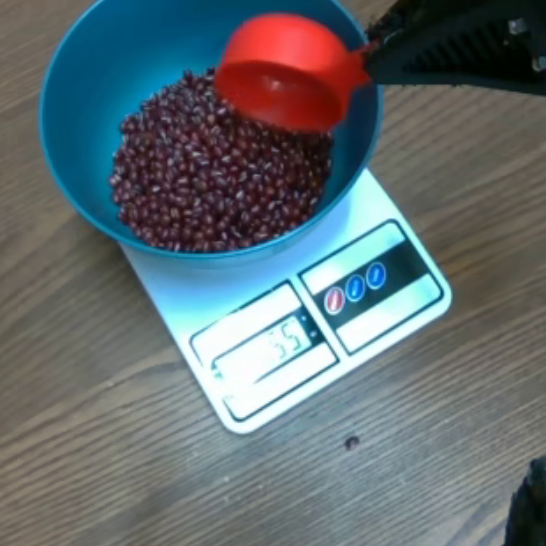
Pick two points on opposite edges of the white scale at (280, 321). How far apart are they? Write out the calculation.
True size ~ 15.1 cm
Edges: (177, 346), (402, 217)
Size in pixels = sqrt((402 - 177)**2 + (346 - 217)**2) = 259 px
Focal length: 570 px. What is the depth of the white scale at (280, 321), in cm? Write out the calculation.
Depth = focal length * true size / size in pixels = 570 * 15.1 / 259 = 33.2 cm
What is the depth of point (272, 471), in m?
0.322
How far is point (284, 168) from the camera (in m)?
0.317
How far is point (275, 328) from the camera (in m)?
0.326
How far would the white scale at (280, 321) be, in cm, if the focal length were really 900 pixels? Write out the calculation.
Depth = focal length * true size / size in pixels = 900 * 15.1 / 259 = 52.5 cm
